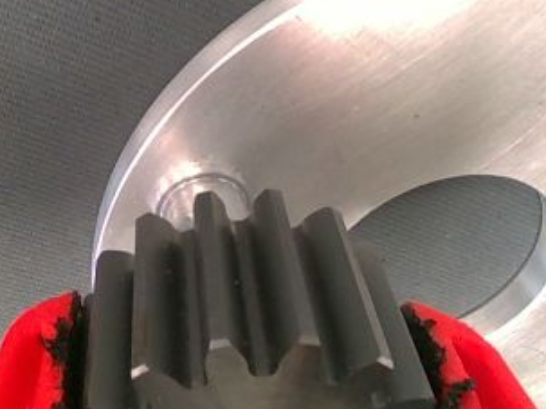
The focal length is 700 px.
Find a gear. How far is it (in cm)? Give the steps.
Position in the image: (258, 390)
Edges: (87, 375), (424, 375)
Size in the image = 424 - 87 = 337 px
True size ≈ 3.7 cm
Depth = focal length × true size / size in the image = 700 × 3.7 / 337 = 7.7 cm
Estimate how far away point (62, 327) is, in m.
0.084
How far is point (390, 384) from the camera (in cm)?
7.5
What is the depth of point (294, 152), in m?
0.115
